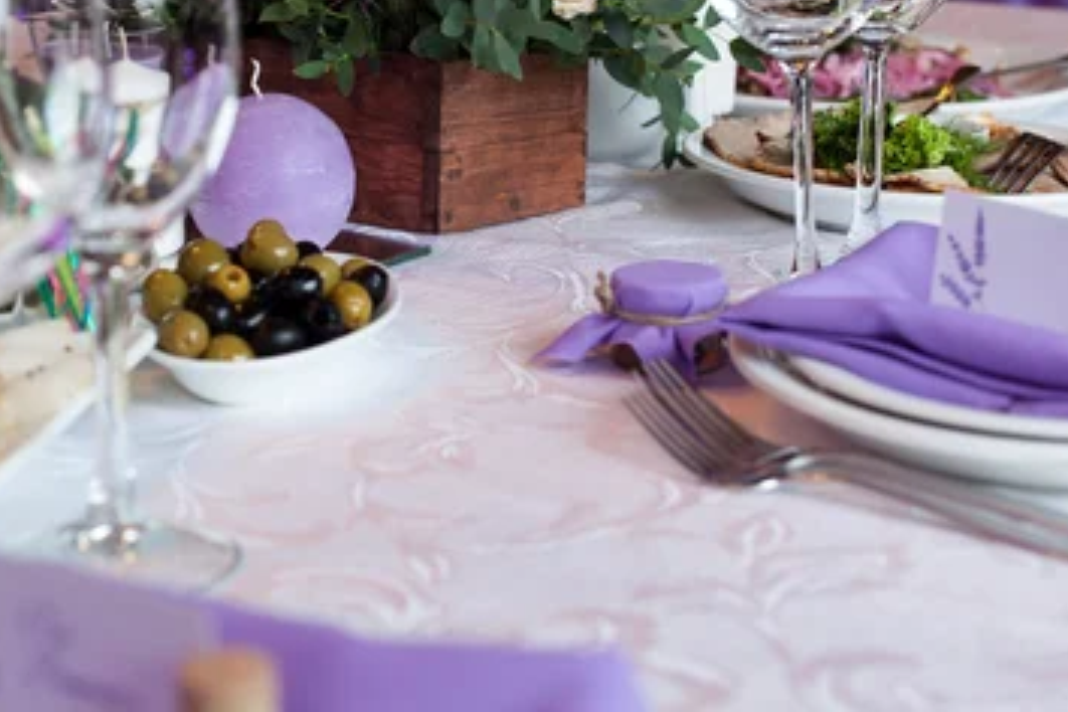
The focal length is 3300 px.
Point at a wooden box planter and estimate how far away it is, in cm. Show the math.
Pixel: (451, 137)
Opposite edges: (263, 89), (583, 164)
Size in the image = sqrt((583 - 263)**2 + (164 - 89)**2) = 329 px
Real size ~ 14.8 cm
Distance from the camera = focal length * real size / size in the image = 3300 * 14.8 / 329 = 148.4 cm
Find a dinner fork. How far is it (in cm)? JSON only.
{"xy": [870, 472], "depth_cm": 113.4}
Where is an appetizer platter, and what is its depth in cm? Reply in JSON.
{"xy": [912, 164], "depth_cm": 149.7}
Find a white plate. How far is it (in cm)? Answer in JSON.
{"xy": [930, 206], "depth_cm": 143.6}
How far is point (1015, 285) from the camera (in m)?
1.212
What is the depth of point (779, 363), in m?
1.200
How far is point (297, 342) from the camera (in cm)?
122.8
